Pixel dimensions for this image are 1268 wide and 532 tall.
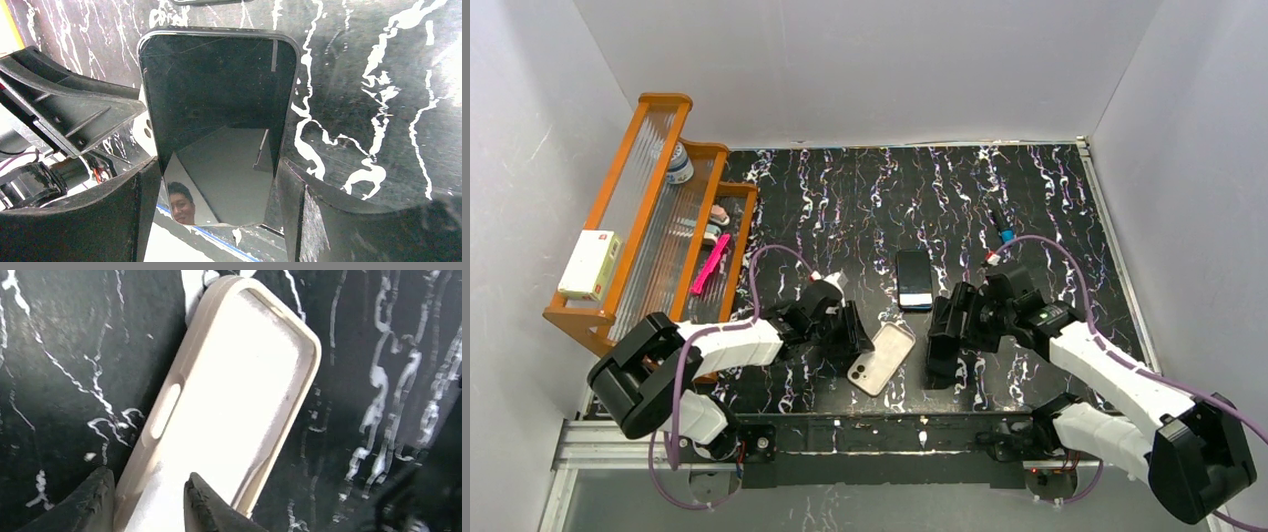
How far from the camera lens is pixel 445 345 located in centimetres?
34.3

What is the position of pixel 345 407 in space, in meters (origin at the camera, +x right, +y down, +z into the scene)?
(0.064, 0.004, 0.261)

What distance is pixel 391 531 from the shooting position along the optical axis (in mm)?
406

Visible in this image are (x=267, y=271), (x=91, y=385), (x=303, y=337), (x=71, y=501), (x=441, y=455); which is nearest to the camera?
(x=71, y=501)

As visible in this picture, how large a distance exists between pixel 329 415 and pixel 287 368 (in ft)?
0.220

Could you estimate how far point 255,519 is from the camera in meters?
0.230

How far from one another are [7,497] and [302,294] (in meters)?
0.143

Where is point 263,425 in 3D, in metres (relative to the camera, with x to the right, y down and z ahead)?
(0.014, 0.011, 0.197)

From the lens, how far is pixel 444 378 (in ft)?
1.210

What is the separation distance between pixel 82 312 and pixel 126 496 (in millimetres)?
65

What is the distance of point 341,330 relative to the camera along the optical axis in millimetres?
227

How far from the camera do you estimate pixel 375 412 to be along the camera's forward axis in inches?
11.60

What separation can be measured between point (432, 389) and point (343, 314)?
172mm

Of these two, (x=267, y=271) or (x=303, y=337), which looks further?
(x=303, y=337)

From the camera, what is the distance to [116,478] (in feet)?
0.485

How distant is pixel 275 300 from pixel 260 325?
11 millimetres

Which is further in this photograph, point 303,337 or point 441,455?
point 441,455

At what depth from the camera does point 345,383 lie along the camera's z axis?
25.0 cm

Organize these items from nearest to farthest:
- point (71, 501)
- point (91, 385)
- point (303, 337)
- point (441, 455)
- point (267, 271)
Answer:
point (71, 501) → point (91, 385) → point (267, 271) → point (303, 337) → point (441, 455)

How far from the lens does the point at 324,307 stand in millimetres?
209

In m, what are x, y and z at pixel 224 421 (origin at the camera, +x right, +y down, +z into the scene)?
(-0.003, 0.009, 0.176)

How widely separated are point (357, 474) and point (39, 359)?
0.250 metres

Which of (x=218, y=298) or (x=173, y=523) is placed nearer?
(x=218, y=298)
